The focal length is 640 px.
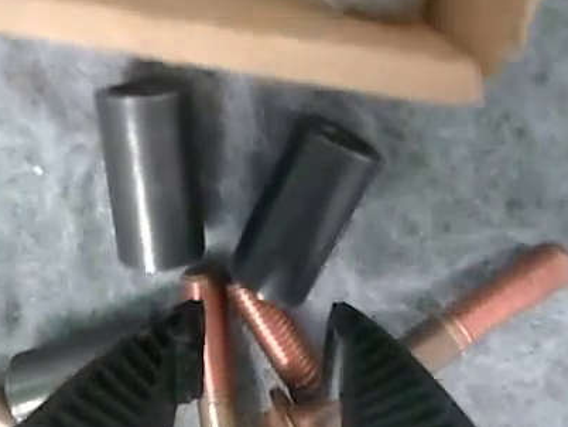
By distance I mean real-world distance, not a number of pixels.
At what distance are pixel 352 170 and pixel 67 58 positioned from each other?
62 mm

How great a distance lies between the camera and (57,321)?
0.15 m

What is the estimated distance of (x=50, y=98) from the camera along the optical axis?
131 mm

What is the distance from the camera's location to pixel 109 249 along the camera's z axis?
141 millimetres

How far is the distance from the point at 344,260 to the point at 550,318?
1.88 inches

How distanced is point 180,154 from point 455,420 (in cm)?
6.9

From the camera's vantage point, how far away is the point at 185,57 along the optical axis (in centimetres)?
8.5

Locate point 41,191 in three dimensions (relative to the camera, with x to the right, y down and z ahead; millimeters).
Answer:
(-53, -5, 137)

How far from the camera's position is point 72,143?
13.4cm

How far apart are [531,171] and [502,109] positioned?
0.01 meters

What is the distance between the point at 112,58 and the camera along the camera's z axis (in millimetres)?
129

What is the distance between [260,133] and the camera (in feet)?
0.43

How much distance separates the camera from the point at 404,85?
8.6 cm

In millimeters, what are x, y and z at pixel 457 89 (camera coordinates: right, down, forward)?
(23, -17, 86)

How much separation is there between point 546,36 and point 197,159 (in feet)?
0.24

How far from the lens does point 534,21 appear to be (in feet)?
0.41

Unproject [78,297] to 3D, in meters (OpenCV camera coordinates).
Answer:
(-0.047, 0.019, 0.145)
